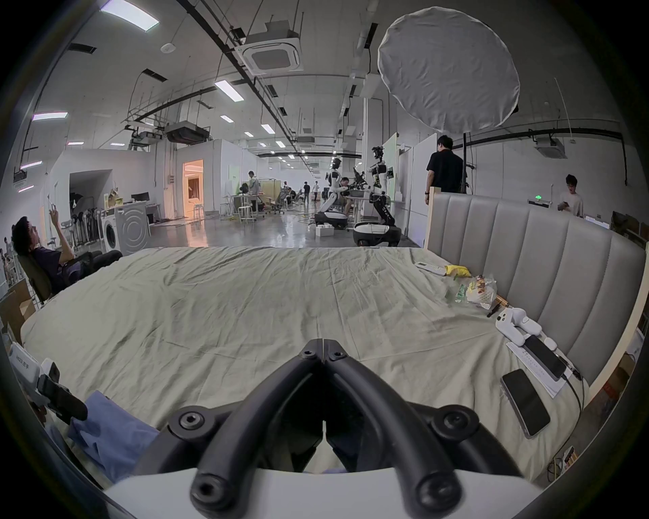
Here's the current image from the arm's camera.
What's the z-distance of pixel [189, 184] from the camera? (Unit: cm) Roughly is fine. Around 587 cm.
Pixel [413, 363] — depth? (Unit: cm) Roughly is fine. Pixel [413, 363] sits about 31 cm away.
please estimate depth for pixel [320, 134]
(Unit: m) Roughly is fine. About 6.65 m.
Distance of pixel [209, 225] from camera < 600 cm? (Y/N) Y.
